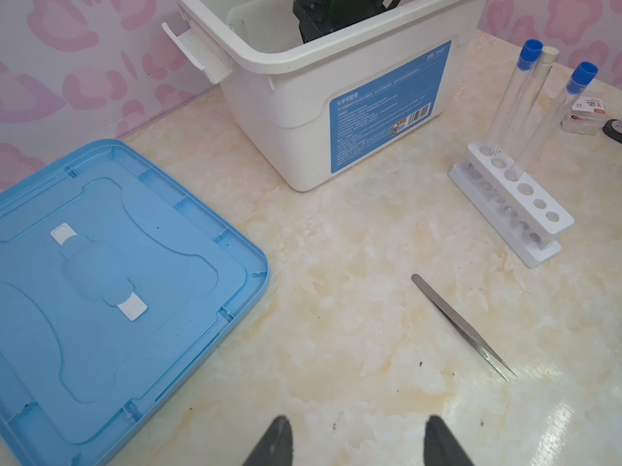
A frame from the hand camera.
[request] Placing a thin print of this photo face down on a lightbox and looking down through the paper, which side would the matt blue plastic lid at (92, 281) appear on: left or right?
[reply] right
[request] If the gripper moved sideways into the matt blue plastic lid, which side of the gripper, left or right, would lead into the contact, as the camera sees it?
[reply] left
